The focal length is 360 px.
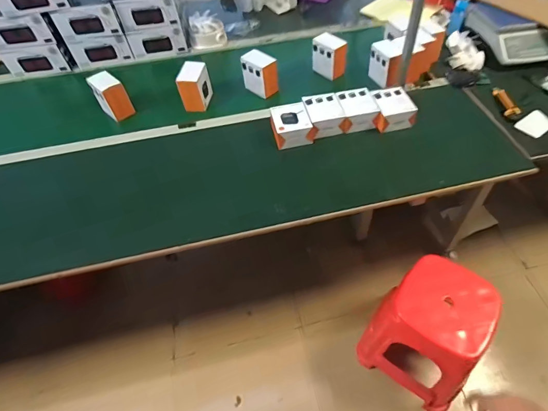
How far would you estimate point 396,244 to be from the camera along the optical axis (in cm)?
133.3

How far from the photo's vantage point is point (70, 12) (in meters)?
1.095

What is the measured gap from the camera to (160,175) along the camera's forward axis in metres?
1.072

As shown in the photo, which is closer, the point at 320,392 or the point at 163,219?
the point at 163,219

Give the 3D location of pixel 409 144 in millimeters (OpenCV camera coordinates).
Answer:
(485, -218, 1225)

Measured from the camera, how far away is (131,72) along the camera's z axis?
119.0cm

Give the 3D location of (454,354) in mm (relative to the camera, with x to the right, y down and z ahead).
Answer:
(468, 385, 909)

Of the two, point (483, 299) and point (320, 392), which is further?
point (320, 392)

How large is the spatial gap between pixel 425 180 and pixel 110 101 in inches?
41.36

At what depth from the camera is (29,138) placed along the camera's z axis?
4.609 ft

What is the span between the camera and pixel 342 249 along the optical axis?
4.613 ft

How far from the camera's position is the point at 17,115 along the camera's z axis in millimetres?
1364

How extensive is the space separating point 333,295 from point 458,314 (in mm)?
504

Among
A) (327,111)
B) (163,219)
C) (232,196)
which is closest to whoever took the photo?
(327,111)

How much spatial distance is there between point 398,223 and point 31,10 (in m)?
1.380

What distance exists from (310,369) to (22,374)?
1.021 meters

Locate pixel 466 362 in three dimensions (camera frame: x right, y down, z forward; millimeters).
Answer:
(501, 405, 909)

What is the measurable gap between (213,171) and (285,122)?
360 millimetres

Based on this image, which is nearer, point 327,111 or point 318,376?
point 327,111

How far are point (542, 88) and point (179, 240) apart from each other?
1.178 meters

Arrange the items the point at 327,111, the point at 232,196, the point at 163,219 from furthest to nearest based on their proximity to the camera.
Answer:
the point at 232,196
the point at 163,219
the point at 327,111

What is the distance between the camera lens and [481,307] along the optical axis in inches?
37.54

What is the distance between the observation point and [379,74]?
108.2 centimetres
